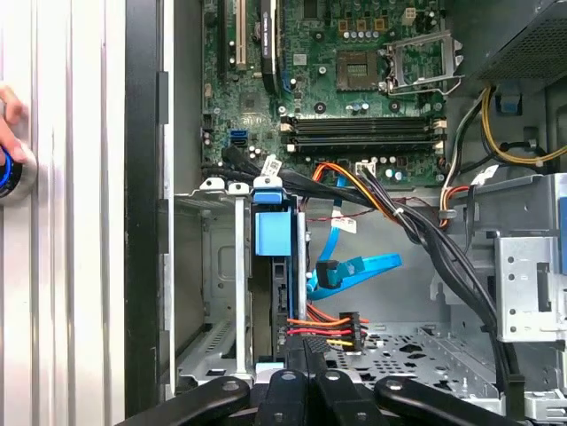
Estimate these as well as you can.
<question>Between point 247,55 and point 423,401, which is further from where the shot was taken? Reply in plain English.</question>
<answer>Farther: point 247,55</answer>
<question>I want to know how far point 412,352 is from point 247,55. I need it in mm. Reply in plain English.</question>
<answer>Around 324 millimeters, point to point.</answer>
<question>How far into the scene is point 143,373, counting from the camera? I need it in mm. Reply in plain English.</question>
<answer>Approximately 197 millimeters.</answer>
